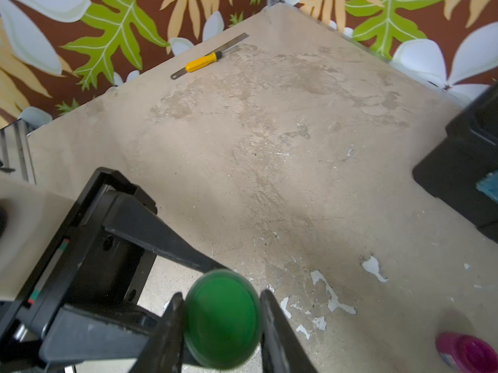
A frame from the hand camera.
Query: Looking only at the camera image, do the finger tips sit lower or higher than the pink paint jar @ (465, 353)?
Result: In the camera image, the finger tips appear higher than the pink paint jar @ (465, 353).
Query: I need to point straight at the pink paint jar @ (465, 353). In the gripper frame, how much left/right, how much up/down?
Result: It's 24.5 centimeters right and 15.1 centimeters down.
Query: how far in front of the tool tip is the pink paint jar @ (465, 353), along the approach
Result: About 5.9 centimeters along the axis.
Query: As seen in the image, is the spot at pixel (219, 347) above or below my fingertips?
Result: The spot at pixel (219, 347) appears below the fingertips in the image.
